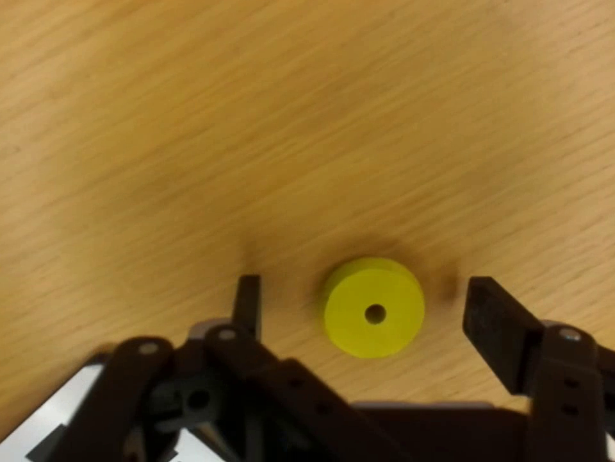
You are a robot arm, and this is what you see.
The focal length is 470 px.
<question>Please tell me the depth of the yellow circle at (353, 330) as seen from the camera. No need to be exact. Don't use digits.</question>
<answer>one hundred sixty millimetres</answer>
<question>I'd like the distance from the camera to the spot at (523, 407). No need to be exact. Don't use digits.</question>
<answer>one hundred ninety millimetres</answer>
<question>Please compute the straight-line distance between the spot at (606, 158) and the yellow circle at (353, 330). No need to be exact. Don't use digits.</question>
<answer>one hundred one millimetres</answer>
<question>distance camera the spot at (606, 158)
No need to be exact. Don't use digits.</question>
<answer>one hundred sixty-one millimetres</answer>
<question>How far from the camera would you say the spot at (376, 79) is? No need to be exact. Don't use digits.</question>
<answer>one hundred forty-six millimetres</answer>
